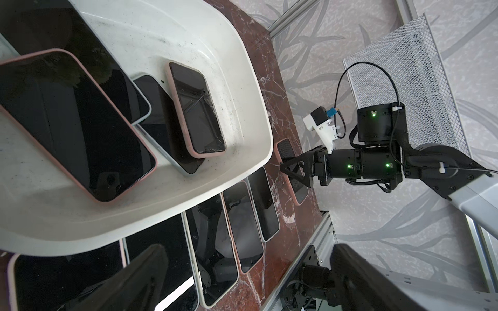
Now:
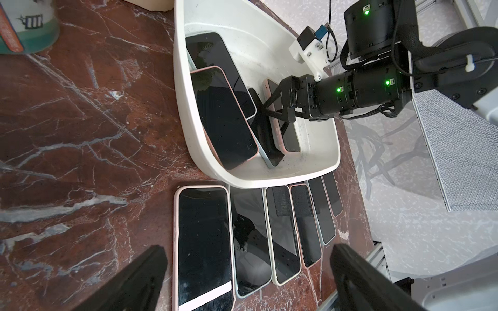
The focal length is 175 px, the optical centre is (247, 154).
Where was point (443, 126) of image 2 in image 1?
[374, 97]
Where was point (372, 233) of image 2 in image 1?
[319, 205]
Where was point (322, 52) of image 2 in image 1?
moved
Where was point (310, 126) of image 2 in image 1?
[242, 112]
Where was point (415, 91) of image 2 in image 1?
moved
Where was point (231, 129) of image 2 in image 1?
[105, 143]
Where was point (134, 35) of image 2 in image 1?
out of view
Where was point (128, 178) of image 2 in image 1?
out of view
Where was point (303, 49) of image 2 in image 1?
moved
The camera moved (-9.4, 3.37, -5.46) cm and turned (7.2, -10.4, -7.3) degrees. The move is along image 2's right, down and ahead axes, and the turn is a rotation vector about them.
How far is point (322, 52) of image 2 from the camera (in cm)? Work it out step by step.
Same point in image 1: it moved, so can't triangulate
Depth by eye ≈ 29.3 cm
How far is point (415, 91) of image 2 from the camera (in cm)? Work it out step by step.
Same point in image 1: it moved, so can't triangulate
Depth by eye ≈ 20.3 cm
